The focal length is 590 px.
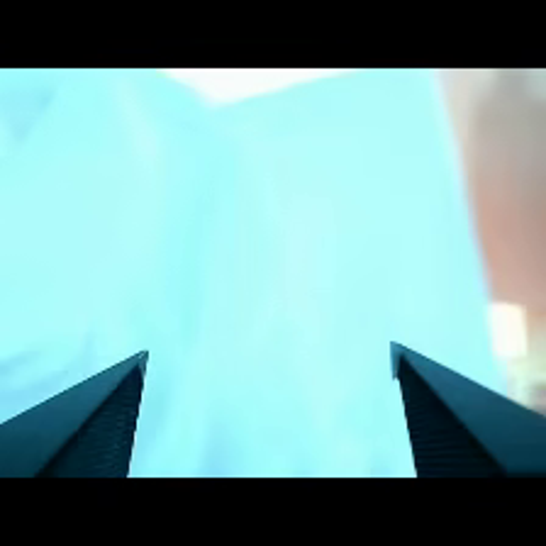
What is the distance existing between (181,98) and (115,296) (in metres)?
0.101

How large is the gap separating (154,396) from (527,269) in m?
0.188

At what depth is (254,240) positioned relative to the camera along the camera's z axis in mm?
278

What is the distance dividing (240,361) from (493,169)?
14.7 cm

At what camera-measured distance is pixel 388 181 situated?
266 mm

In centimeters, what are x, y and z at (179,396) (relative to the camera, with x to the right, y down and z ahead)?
(-3.8, 5.8, 29.7)

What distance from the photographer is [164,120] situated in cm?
27.4

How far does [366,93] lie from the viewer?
0.857ft

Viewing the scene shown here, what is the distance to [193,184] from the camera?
0.277m

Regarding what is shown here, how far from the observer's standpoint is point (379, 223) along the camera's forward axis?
0.270m

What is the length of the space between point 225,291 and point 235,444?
7.9 centimetres

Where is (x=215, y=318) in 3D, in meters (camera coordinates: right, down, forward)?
(-0.019, 0.017, 0.287)

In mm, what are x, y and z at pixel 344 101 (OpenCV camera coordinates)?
(41, -82, 263)

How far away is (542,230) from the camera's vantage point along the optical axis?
26.0 centimetres

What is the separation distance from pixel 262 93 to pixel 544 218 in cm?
13.8

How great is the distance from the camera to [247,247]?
0.279m

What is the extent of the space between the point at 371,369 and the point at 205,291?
0.289ft

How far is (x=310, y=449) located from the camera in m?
0.291
